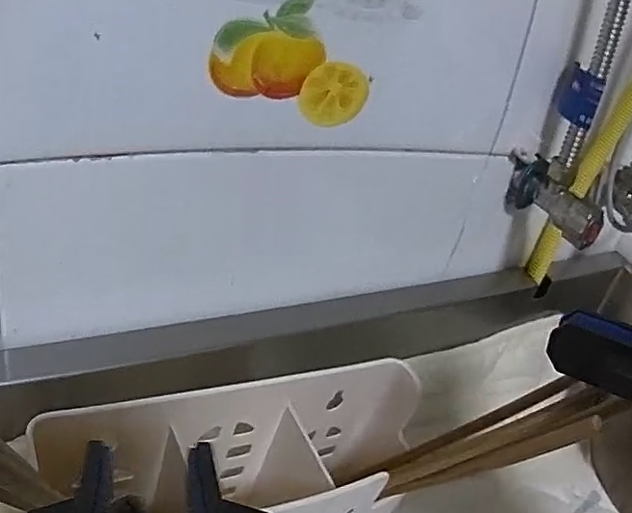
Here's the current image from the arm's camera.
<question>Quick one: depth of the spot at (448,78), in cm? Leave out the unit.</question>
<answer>35.4</answer>
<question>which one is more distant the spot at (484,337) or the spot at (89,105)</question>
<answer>spot at (484,337)</answer>
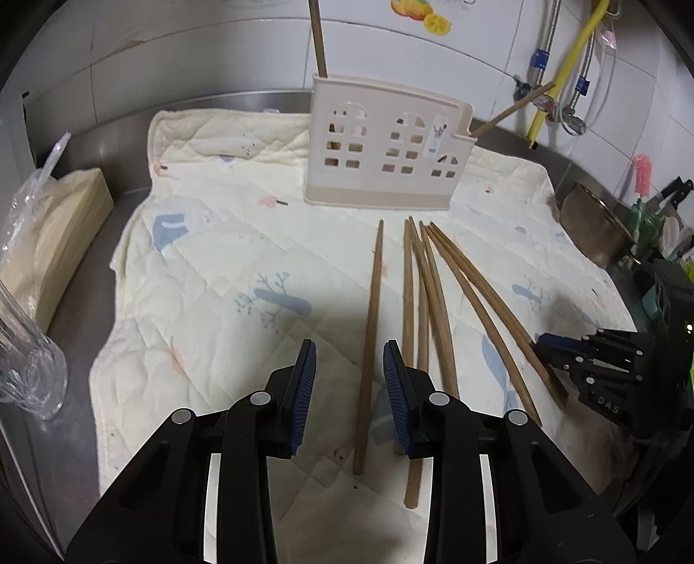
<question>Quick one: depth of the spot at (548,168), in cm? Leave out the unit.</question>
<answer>45.2</answer>
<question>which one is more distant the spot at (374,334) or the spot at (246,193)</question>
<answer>spot at (246,193)</answer>
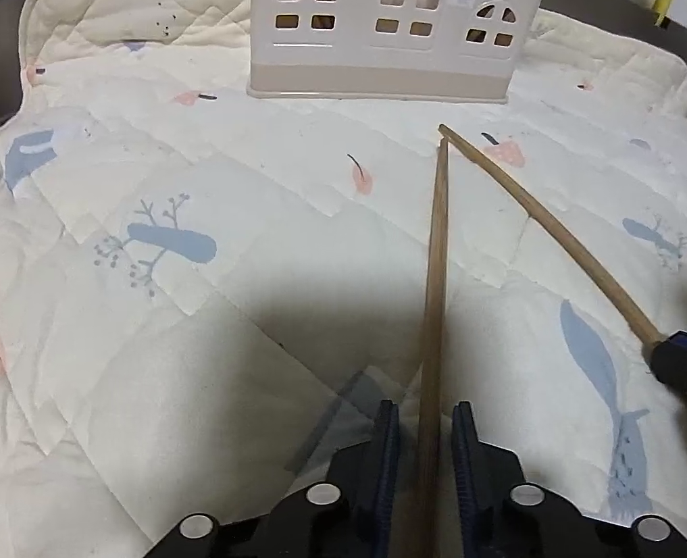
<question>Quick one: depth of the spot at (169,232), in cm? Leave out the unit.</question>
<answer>17.0</answer>
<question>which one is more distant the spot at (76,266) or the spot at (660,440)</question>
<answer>spot at (76,266)</answer>
